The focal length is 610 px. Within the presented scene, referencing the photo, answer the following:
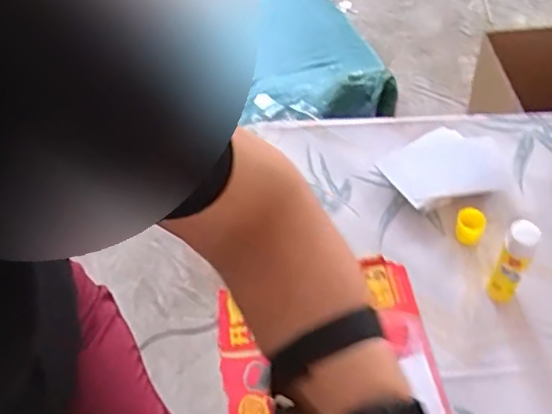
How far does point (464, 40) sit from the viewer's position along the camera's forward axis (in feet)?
5.477

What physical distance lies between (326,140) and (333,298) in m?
0.434

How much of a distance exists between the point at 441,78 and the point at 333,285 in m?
1.356

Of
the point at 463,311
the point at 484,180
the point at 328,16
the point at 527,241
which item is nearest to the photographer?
the point at 527,241

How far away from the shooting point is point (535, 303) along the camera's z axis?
24.77 inches

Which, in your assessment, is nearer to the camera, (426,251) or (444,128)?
(426,251)

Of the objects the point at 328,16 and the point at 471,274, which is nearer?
the point at 471,274

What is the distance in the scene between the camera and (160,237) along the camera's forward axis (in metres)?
1.338

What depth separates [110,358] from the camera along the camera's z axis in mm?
576

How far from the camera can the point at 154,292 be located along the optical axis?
1284 millimetres

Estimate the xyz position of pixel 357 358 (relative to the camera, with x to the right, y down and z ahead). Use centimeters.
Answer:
(4.7, 8.5, 34.3)

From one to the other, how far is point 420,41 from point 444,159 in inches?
43.24

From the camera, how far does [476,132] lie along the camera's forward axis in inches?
30.60

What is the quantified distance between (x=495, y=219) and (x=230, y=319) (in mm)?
330

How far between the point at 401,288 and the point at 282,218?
30.5cm

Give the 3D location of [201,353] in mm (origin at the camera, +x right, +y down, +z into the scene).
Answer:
(-137, 272, 1163)

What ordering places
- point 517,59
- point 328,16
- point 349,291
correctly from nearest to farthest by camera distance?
point 349,291 → point 517,59 → point 328,16

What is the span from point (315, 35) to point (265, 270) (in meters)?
1.408

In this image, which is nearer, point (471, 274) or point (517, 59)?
point (471, 274)

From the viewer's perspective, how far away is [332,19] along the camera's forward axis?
1.679 metres

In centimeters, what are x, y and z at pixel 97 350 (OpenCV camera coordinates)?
(-16.2, 13.1, 58.0)

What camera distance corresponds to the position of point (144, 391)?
0.571m

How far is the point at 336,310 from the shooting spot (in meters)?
0.376
